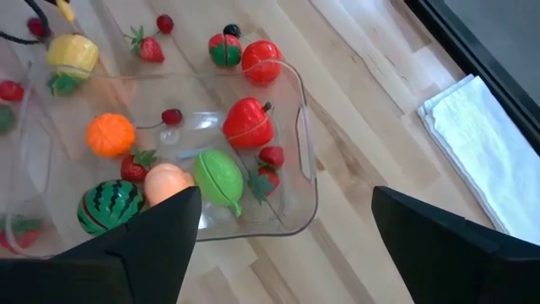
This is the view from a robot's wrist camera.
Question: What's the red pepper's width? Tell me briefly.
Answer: To fit around the red pepper, the fingers should spread 2.2 inches.

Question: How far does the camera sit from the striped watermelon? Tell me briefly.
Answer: The range from the camera to the striped watermelon is 10.4 inches.

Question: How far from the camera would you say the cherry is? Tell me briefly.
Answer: From where the picture was taken, the cherry is about 13.4 inches away.

